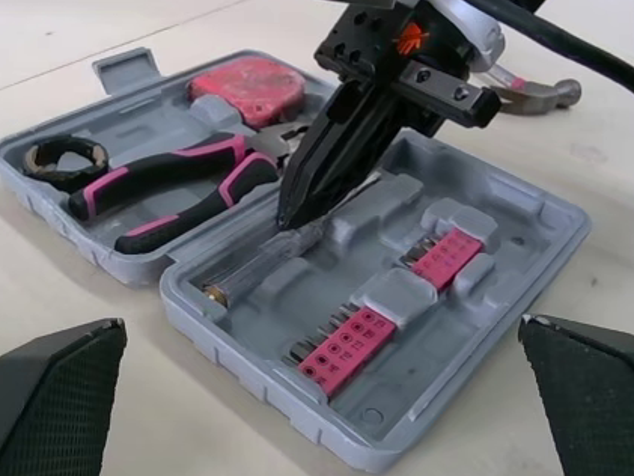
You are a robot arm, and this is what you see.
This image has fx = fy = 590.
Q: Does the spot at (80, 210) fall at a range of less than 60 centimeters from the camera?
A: Yep
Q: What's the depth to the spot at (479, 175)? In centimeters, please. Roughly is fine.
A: Approximately 33 centimeters
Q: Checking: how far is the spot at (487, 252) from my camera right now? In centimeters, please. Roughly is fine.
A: Approximately 29 centimeters
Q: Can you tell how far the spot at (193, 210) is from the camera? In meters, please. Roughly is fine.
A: Approximately 0.28 meters
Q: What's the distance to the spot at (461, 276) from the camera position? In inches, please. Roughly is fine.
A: Approximately 11 inches
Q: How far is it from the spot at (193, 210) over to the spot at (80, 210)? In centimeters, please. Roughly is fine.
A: Approximately 5 centimeters
